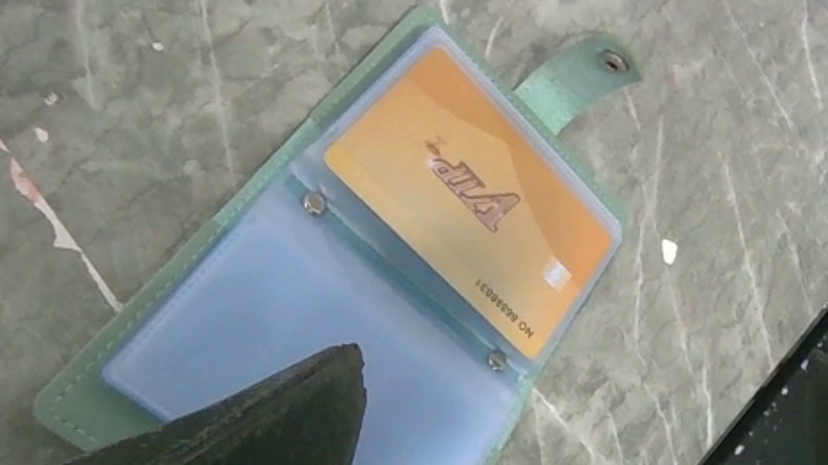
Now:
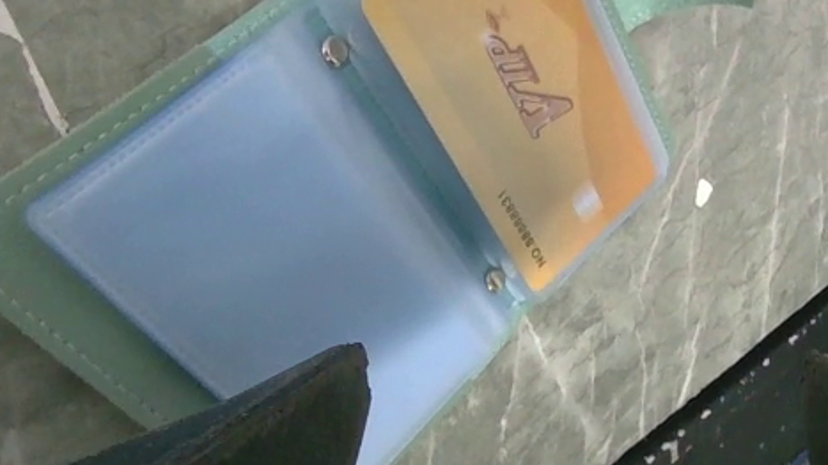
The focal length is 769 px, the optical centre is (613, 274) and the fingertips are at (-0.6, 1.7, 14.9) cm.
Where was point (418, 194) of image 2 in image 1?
[410, 301]
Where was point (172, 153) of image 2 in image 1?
[203, 303]
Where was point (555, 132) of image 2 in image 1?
[510, 222]
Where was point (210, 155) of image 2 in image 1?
[232, 299]
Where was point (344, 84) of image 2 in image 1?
[327, 226]
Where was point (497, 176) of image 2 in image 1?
[470, 268]
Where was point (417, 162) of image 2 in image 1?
[401, 273]
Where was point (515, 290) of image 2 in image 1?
[516, 365]
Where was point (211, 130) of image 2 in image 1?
[230, 280]
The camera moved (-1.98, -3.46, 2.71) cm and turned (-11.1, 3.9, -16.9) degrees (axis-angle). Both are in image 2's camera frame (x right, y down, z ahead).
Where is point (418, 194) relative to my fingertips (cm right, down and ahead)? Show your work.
Same point in image 1: (410, 301)
Lens distortion: small
With the camera's turn undone = (410, 301) rotated by (11.1, -3.9, 16.9) degrees = (372, 81)
Parallax in y = 81 - 194 = -113 px
Pixels from centre = 81 - 274 = -193 px
Depth = (focal length * move down - pixels from centre * move ahead) / parallax = (769 * (-3.46) - (-193) * 2.71) / (-113) = (-2660.74 - (-523.03)) / (-113) = -2137.71 / (-113) = 18.9 cm
Right of the camera = (x - centre x) * depth / focal length = (418 - 613) * 18.9 / 769 = -4.8 cm
Down from the camera = (y - centre y) * depth / focal length = (194 - 274) * 18.9 / 769 = -2.0 cm
From the fingertips = (right, down, depth) - fingertips = (-4.8, -2.0, 18.9) - (-0.6, 1.7, 14.9) = (-4.2, -3.7, 4.0) cm
If I closed now, would that point be between the fingertips? no
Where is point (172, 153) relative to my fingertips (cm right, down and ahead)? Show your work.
Same point in image 1: (203, 303)
Lens distortion: small
With the camera's turn undone = (203, 303) rotated by (11.1, -3.9, 16.9) degrees = (154, 15)
Parallax in y = 15 - 153 = -138 px
Pixels from centre = 15 - 274 = -259 px
Depth = (focal length * move down - pixels from centre * move ahead) / parallax = (769 * (-3.46) - (-259) * 2.71) / (-138) = (-2660.74 - (-701.89)) / (-138) = -1958.85 / (-138) = 14.2 cm
Right of the camera = (x - centre x) * depth / focal length = (172 - 613) * 14.2 / 769 = -8.1 cm
Down from the camera = (y - centre y) * depth / focal length = (153 - 274) * 14.2 / 769 = -2.2 cm
From the fingertips = (right, down, depth) - fingertips = (-8.1, -2.2, 14.2) - (-0.6, 1.7, 14.9) = (-7.5, -3.9, -0.7) cm
If I closed now, would that point be between the fingertips? no
